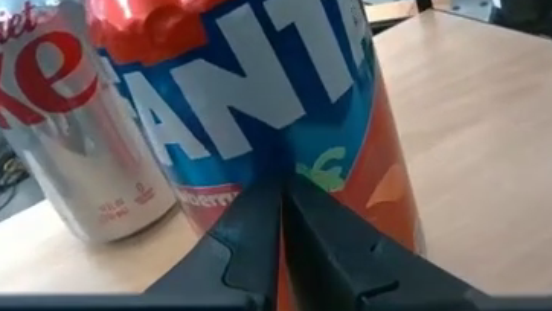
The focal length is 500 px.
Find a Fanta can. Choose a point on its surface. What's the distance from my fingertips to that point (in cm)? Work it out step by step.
Where the fingertips would meet: at (280, 193), depth ≈ 11.0 cm
Fanta can: at (246, 57), depth ≈ 9.7 cm
Forward = object depth - fingertip depth = 9.7 - 11.0 = -1.3 cm
Right of the fingertips ≈ -0.8 cm
Down from the fingertips ≈ -2.9 cm
Total distance = √(forward² + right² + down²) = √((-1.3)² + (-0.8)² + (-2.9)²) = 3.3 cm
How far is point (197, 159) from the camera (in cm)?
10.9
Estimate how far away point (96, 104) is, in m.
0.196
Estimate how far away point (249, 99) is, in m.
0.100
